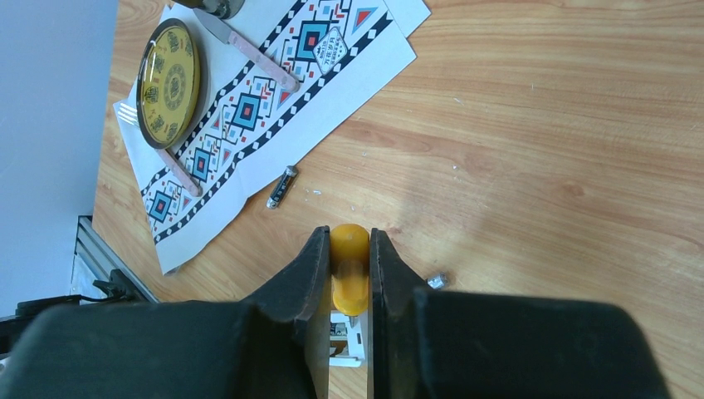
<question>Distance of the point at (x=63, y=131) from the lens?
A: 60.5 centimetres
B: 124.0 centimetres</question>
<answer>A</answer>
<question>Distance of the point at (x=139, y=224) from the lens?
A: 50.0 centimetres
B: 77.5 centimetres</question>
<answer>A</answer>
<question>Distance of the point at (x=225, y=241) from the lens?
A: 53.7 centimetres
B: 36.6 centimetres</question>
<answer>B</answer>
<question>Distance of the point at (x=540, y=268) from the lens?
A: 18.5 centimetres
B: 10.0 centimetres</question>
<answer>A</answer>
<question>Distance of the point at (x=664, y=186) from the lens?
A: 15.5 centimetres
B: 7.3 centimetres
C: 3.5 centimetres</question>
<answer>A</answer>
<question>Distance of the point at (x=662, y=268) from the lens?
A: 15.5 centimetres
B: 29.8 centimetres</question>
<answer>A</answer>
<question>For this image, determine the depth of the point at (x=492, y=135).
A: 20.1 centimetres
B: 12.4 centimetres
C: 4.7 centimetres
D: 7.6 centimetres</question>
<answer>A</answer>
